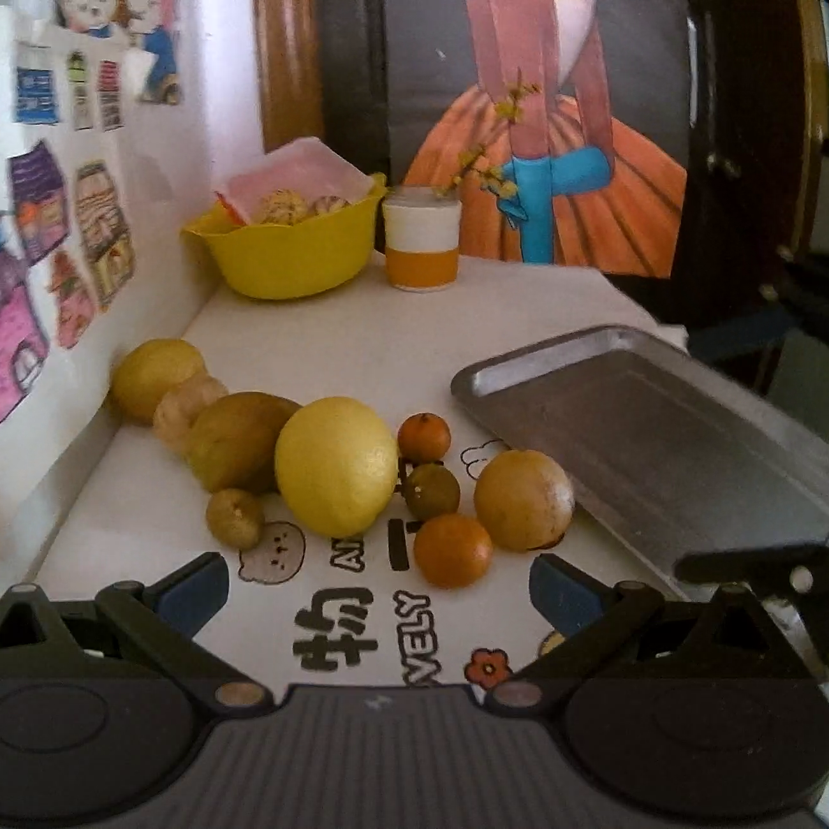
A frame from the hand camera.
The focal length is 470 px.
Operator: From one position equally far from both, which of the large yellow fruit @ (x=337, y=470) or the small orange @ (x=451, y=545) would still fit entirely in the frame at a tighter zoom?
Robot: The small orange.
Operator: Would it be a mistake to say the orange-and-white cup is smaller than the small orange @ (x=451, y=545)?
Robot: Yes.
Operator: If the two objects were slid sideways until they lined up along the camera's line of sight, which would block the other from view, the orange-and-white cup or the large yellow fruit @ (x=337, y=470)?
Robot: The large yellow fruit.
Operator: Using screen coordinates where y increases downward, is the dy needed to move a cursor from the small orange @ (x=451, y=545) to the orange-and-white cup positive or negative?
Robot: Negative.
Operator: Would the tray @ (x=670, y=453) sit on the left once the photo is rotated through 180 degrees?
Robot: Yes.
